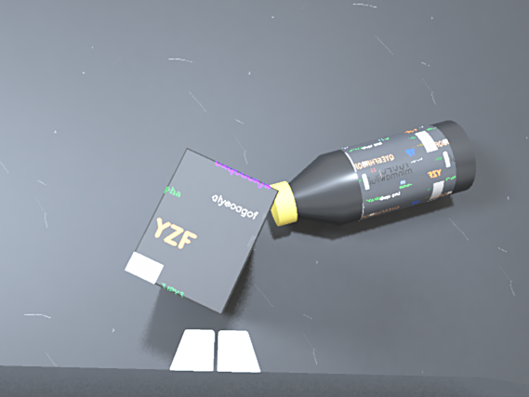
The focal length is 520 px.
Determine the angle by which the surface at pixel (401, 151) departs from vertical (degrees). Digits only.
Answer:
70
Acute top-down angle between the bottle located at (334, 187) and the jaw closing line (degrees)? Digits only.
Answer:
17
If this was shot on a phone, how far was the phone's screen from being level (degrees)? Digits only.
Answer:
13
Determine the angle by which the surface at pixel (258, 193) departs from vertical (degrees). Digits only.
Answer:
90
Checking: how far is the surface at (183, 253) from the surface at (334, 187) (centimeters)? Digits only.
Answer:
15.3
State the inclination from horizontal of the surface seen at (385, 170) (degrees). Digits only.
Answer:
3
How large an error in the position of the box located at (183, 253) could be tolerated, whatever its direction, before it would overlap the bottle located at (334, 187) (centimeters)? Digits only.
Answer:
1.5
